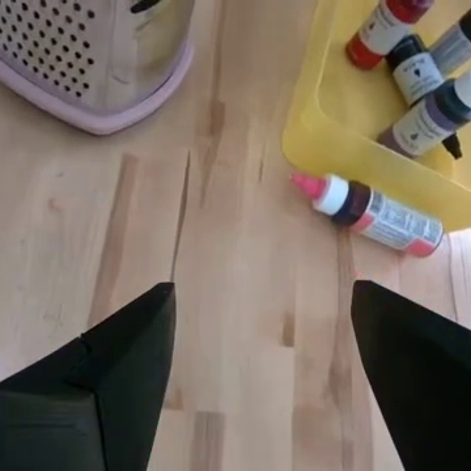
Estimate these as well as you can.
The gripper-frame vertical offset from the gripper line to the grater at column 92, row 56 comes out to 6.3 centimetres up.
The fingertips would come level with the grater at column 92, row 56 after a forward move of 14.6 centimetres.
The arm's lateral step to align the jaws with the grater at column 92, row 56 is 8.5 centimetres left.
